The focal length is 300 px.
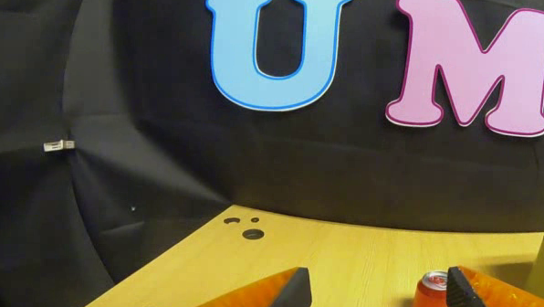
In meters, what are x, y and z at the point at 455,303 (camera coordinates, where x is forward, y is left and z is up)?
(0.111, -0.085, -0.092)

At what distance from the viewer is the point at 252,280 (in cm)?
52.8

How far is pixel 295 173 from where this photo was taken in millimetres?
695

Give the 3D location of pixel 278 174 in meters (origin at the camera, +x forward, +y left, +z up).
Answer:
(0.717, -0.015, -0.059)

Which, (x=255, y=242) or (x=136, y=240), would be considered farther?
(x=136, y=240)

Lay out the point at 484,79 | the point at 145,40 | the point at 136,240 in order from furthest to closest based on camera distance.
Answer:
1. the point at 136,240
2. the point at 145,40
3. the point at 484,79

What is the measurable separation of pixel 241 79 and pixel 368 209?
45.5 centimetres

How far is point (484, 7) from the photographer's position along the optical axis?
0.388m

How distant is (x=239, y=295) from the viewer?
5.09 inches

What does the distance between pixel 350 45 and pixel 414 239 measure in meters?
0.539

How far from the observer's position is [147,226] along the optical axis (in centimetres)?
82.3

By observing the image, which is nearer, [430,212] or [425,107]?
[425,107]

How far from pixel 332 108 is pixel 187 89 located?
14.36 inches

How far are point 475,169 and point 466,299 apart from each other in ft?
1.748

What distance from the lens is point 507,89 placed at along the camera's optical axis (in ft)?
1.340

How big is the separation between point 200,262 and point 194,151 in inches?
12.53

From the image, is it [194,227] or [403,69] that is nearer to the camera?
[403,69]

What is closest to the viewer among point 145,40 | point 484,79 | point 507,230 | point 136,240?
point 484,79

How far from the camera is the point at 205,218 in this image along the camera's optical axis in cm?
85.1

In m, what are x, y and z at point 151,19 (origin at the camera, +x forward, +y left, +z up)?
(0.675, 0.361, 0.384)

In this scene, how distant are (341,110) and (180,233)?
2.086 feet

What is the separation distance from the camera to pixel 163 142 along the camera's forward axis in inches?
30.79

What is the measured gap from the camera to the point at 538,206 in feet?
1.438
